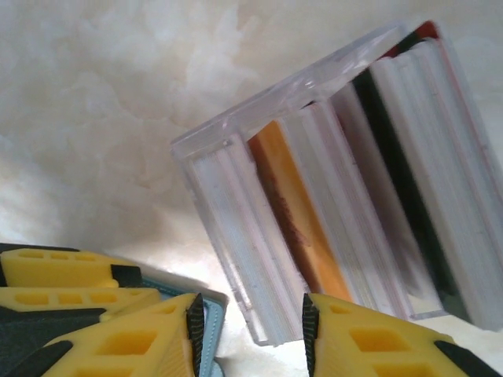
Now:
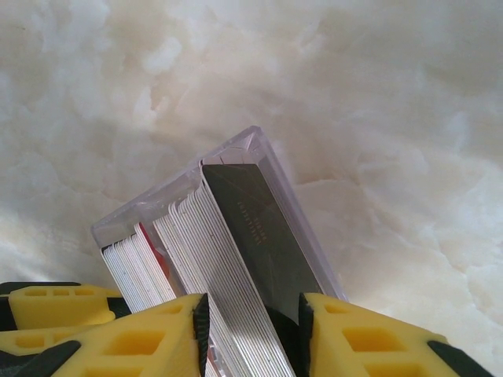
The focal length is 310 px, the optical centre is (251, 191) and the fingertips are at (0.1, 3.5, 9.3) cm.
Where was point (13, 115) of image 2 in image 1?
[72, 30]
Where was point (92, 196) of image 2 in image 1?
[156, 123]
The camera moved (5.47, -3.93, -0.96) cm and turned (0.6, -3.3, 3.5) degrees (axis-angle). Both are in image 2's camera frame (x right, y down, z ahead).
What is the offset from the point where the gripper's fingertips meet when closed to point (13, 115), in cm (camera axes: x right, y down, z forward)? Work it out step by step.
In image 1: (72, 30)
Lens distortion: small
Corrected for the turn = (72, 30) rotated by (-0.6, 3.3, -3.5) degrees = (87, 49)
Shift in x = 87 - 13 = 74 px
Pixels from centre = 87 - 251 = -164 px
Depth = (focal length × move right - pixels from centre × move ahead) / shift = (310 × 5.47 - (-164) × (-0.96)) / 74 = (1695.7 - 157.44) / 74 = 1538.26 / 74 = 20.8 cm
Right of the camera ≈ -16.2 cm
Down from the camera ≈ -5.2 cm
From the fingertips = (right, down, depth) - fingertips = (-16.2, -5.2, 20.8) - (0.1, 3.5, 9.3) = (-16.3, -8.7, 11.5) cm
Between the fingers? no
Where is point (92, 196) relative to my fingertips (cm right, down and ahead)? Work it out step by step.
In image 1: (156, 123)
Lens distortion: small
Corrected for the turn = (156, 123) rotated by (-0.6, 3.3, -3.5) degrees = (172, 133)
Shift in x = 172 - 92 = 80 px
Pixels from centre = 172 - 251 = -79 px
Depth = (focal length × move right - pixels from centre × move ahead) / shift = (310 × 5.47 - (-79) × (-0.96)) / 80 = (1695.7 - 75.84) / 80 = 1619.86 / 80 = 20.2 cm
Right of the camera = (x - centre x) × depth / focal length = (92 - 251) × 20.2 / 310 = -10.4 cm
Down from the camera = (y - centre y) × depth / focal length = (196 - 191) × 20.2 / 310 = 0.3 cm
From the fingertips = (right, down, depth) - fingertips = (-10.4, 0.3, 20.2) - (0.1, 3.5, 9.3) = (-10.5, -3.2, 10.9) cm
Between the fingers? no
